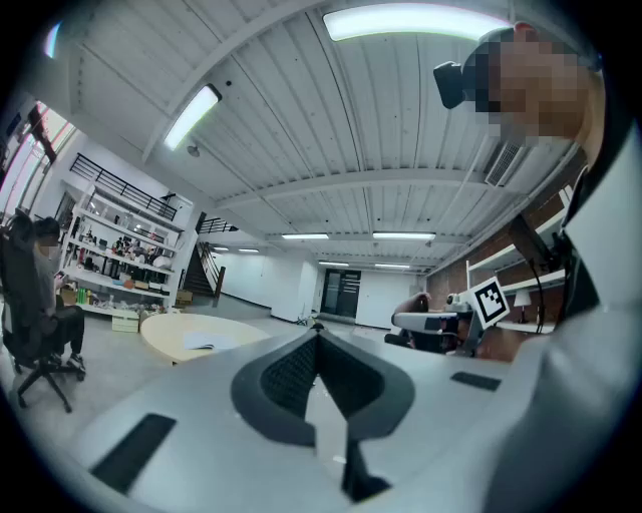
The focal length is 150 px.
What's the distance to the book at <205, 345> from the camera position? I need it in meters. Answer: 0.710 meters
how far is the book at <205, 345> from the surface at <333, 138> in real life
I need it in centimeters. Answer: 228.0 centimeters
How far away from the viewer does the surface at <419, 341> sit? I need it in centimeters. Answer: 21.5 centimeters
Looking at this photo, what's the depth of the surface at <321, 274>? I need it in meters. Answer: 6.449 meters
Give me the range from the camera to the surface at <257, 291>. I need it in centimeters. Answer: 579.4 centimeters
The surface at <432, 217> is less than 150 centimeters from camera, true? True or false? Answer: false
